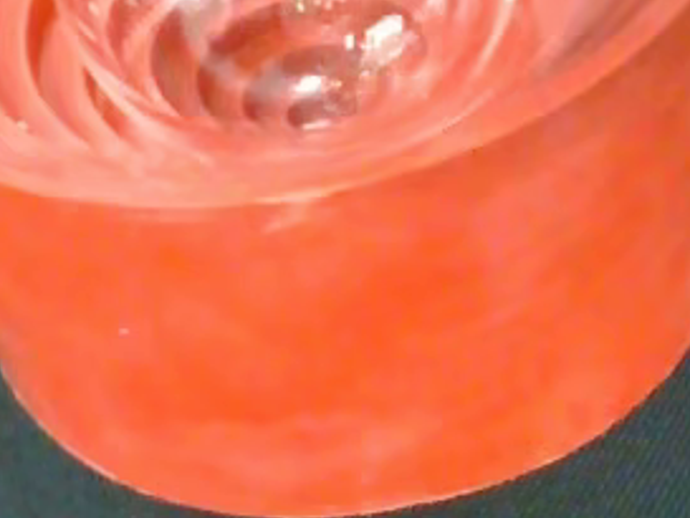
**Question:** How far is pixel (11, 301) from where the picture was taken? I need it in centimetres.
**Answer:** Around 15.0 cm.

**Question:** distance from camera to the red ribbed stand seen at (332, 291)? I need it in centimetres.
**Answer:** Around 13.4 cm.

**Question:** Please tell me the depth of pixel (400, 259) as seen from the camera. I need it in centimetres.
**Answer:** Around 13.2 cm.

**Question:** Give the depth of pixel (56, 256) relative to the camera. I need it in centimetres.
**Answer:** Around 13.7 cm.

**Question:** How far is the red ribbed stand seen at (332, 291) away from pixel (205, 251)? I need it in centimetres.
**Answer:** Around 1.2 cm.

